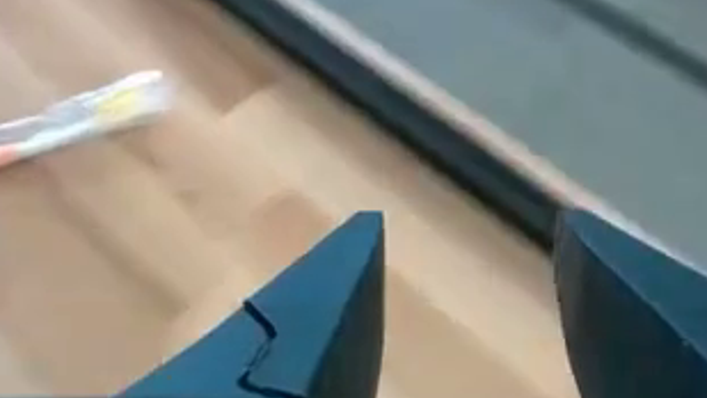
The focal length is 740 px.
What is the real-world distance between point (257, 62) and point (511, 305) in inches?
7.28

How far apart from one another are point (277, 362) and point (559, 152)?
142.8cm

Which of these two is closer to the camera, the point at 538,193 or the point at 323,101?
the point at 538,193

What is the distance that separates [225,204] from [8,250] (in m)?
0.093

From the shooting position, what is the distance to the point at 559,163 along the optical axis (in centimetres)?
141.1

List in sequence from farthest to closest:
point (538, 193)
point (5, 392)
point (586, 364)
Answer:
point (538, 193) → point (5, 392) → point (586, 364)

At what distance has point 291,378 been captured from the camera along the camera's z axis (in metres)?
0.063

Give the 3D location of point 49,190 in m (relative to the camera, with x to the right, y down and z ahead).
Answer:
(-0.138, -0.005, 0.354)

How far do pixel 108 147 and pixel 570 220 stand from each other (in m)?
0.303

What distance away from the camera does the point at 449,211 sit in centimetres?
35.1

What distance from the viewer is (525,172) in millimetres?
347

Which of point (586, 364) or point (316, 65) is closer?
point (586, 364)

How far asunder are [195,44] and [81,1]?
0.246 feet

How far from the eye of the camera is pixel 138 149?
1.205ft

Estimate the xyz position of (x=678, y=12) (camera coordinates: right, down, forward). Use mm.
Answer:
(764, -436, 1661)

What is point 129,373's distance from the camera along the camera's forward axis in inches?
12.13

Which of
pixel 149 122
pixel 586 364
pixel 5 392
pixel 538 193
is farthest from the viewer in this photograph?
pixel 149 122

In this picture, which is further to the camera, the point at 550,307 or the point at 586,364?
the point at 550,307

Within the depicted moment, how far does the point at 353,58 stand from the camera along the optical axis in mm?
386

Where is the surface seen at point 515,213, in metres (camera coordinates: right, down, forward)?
(0.075, 0.007, 0.342)

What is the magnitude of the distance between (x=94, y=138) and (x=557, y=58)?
1354 mm

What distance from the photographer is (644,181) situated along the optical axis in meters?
1.393

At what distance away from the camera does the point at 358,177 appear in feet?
1.187
